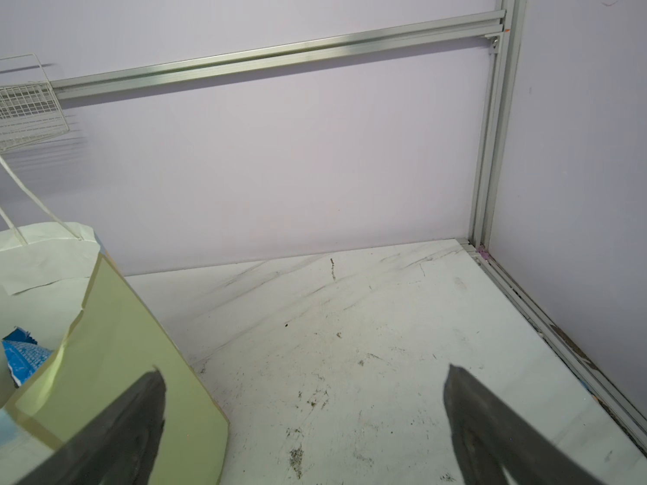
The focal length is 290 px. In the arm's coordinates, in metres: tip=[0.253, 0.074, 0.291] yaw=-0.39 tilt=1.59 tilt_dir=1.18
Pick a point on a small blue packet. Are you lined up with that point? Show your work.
Small blue packet: pixel (26, 356)
Going straight down, the gripper lands: below the image
Error right in the image ~ -0.221 m
Error up in the image ~ 0.098 m
Image right, in the arm's axes = (cos(yaw), sin(yaw)) = (cos(-0.39), sin(-0.39)) = (0.925, -0.380)
Image up, in the arm's axes = (-sin(yaw), cos(yaw)) = (0.380, 0.925)
Move = error right * image right + error up * image up = -0.221 * (0.925, -0.380) + 0.098 * (0.380, 0.925) = (-0.167, 0.175) m
Goal = tip + move = (0.253, 0.074) + (-0.167, 0.175) = (0.086, 0.249) m
Length of the move = sqrt((-0.167)**2 + 0.175**2) = 0.242 m
Lined up (within 0.02 m)? 0.242 >= 0.02, so no
